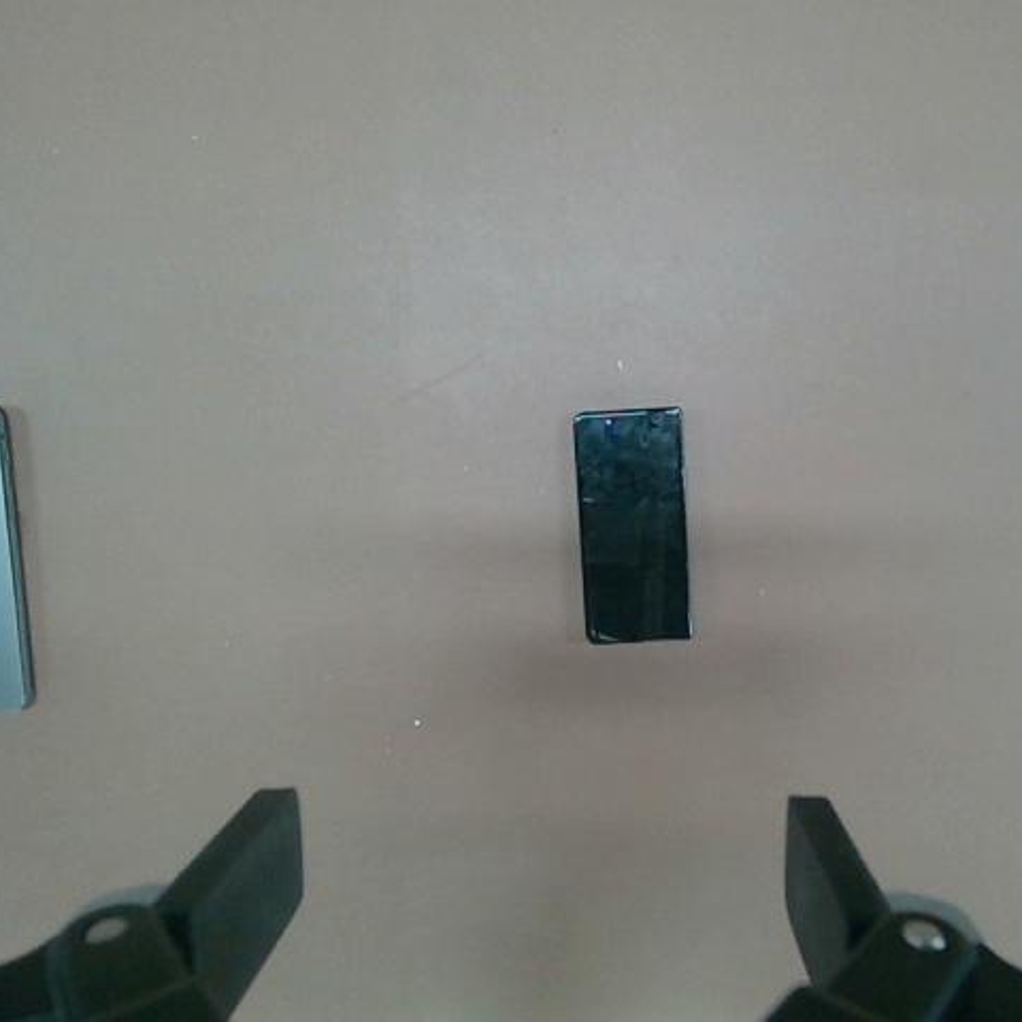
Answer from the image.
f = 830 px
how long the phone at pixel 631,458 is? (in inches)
6.2 inches
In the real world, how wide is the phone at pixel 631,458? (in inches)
2.7 inches
